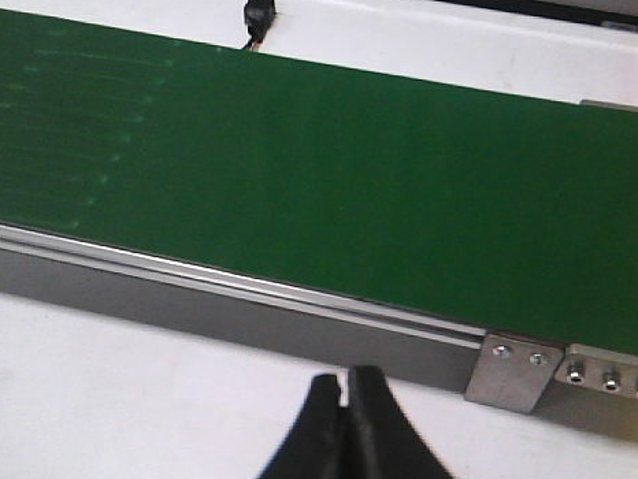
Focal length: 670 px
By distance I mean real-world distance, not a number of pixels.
A straight line from point 211,420 to point 155,344 would be 55 millimeters long.
A straight line from point 323,81 to point 368,448 would be 314 millimeters long.
A straight line from point 201,67 to point 560,277 would be 226 millimeters long.
In this image, the depth of point 368,448 is roughly 86 millimeters.
